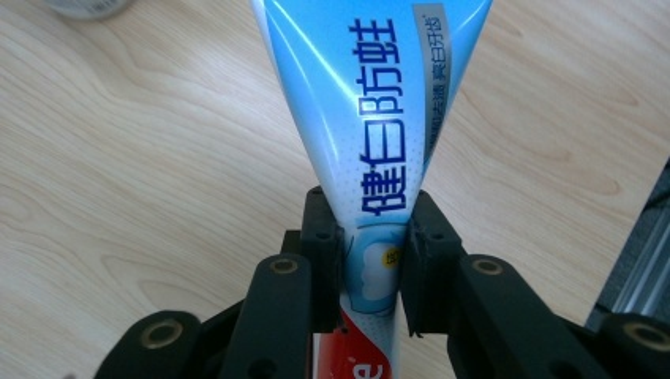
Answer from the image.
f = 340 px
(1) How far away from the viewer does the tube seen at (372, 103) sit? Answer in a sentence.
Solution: The distance from the camera to the tube seen at (372, 103) is 7.3 centimetres.
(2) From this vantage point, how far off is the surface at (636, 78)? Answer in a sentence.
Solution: The range from the camera to the surface at (636, 78) is 24.8 centimetres.
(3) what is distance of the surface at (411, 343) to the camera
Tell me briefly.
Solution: The depth at the surface at (411, 343) is 22.6 centimetres.
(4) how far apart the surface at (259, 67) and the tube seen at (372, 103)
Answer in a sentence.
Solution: Going straight from the surface at (259, 67) to the tube seen at (372, 103) covers 18.2 centimetres.
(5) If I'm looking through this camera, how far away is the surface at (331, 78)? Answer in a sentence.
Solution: The surface at (331, 78) lies at roughly 7.1 centimetres from the camera.
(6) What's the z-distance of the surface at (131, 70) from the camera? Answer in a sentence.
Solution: In camera coordinates, the surface at (131, 70) has a depth of 22.8 centimetres.
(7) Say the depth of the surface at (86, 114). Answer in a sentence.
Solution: Seen from the camera, the surface at (86, 114) lies at a depth of 22.4 centimetres.
